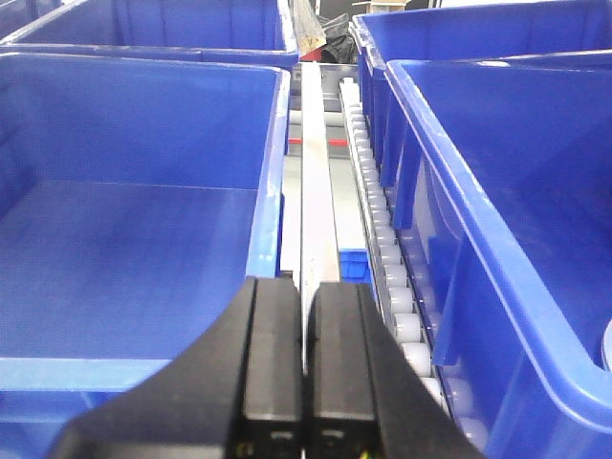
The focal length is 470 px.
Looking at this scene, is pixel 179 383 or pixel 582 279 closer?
pixel 179 383

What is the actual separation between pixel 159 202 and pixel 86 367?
0.400m

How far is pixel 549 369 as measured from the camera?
0.188m

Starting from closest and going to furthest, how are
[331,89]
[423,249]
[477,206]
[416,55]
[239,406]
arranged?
1. [239,406]
2. [477,206]
3. [423,249]
4. [416,55]
5. [331,89]

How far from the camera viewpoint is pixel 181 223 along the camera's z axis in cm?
52.9

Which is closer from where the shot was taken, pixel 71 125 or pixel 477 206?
pixel 477 206

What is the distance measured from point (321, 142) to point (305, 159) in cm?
5.2

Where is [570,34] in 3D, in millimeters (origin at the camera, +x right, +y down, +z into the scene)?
(481, -304, 834)

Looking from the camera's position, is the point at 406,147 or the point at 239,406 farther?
the point at 406,147

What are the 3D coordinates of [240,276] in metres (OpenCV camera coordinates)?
(-0.054, 0.068, 0.463)

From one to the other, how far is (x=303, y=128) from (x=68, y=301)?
0.426m

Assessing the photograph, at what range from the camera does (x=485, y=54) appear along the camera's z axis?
0.834 meters

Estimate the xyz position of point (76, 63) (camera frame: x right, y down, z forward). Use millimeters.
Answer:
(-230, -153, 502)

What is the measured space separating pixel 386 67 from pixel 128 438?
1.733 ft

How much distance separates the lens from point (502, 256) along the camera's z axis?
0.244 m

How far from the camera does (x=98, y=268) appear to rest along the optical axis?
1.524 feet

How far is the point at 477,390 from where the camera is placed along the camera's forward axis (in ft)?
0.996

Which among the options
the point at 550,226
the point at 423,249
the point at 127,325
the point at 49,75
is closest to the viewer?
the point at 127,325

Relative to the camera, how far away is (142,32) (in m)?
1.006

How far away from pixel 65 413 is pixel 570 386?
0.631 ft

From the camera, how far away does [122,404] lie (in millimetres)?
67

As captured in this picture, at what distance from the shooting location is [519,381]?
8.89 inches

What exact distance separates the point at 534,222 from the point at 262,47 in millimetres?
707
